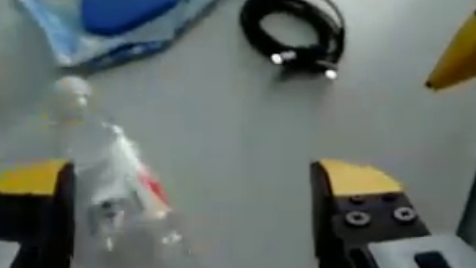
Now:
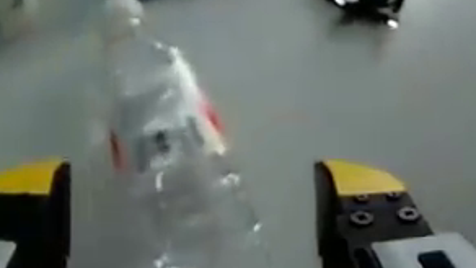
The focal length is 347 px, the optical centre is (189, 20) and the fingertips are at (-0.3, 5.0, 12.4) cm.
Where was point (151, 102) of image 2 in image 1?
[97, 177]
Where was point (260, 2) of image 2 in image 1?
[200, 67]
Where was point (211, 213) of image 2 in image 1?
[161, 264]
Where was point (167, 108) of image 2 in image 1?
[111, 181]
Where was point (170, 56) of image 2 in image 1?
[114, 134]
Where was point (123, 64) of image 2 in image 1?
[72, 143]
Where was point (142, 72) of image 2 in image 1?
[89, 150]
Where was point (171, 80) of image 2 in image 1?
[115, 156]
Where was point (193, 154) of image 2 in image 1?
[136, 219]
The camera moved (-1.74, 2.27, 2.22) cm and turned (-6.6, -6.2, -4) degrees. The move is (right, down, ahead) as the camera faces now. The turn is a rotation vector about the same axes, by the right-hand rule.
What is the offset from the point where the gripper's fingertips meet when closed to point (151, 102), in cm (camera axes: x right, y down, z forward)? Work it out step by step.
Same point in image 1: (97, 177)
Lens distortion: too large to triangulate
Depth by eye ≈ 15.3 cm
Right of the camera = (x − centre x) × depth / focal length = (151 − 189) × 15.3 / 347 = -1.7 cm
Down from the camera = (y − centre y) × depth / focal length = (102 − 20) × 15.3 / 347 = 3.6 cm
From the fingertips = (right, down, depth) − fingertips = (-1.7, 3.6, 15.3) − (-0.3, 5.0, 12.4) = (-1.4, -1.4, 2.9) cm
Between the fingers? no
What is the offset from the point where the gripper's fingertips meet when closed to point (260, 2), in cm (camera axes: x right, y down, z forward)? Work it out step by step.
Same point in image 1: (200, 67)
Lens distortion: small
Corrected for the turn = (200, 67) rotated by (6.6, 6.2, 4) degrees = (236, 29)
Disparity in y = 29 − 2 = 27 px
Pixels from centre = 29 − 20 = 9 px
Depth = (focal length × move down − pixels from centre × move ahead) / disparity = (347 × 2.27 − 9 × 2.22) / 27 = (787.69 − 19.98) / 27 = 767.71 / 27 = 28.4 cm
Right of the camera = (x − centre x) × depth / focal length = (260 − 189) × 28.4 / 347 = 5.8 cm
Down from the camera = (y − centre y) × depth / focal length = (2 − 20) × 28.4 / 347 = -1.5 cm
From the fingertips = (right, down, depth) − fingertips = (5.8, -1.5, 28.4) − (-0.3, 5.0, 12.4) = (6.1, -6.5, 16.0) cm
Between the fingers? no
